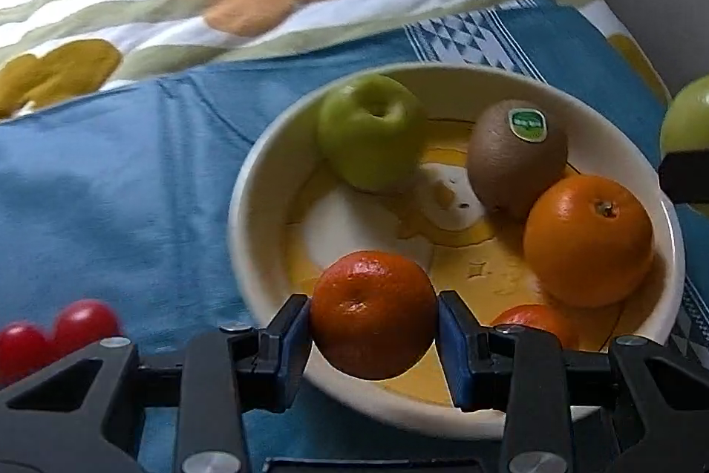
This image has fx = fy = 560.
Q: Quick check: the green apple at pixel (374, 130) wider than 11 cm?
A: no
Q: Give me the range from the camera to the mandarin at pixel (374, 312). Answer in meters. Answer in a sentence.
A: Seen from the camera, the mandarin at pixel (374, 312) lies at a depth of 0.133 m.
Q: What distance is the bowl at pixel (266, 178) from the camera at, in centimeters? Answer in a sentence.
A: The camera is separated from the bowl at pixel (266, 178) by 25.3 cm.
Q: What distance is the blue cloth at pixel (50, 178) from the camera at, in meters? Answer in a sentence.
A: The range from the camera to the blue cloth at pixel (50, 178) is 0.284 m.
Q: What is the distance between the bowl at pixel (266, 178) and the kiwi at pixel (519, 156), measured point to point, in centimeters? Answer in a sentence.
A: The kiwi at pixel (519, 156) lies at a distance from the bowl at pixel (266, 178) of about 11.7 cm.
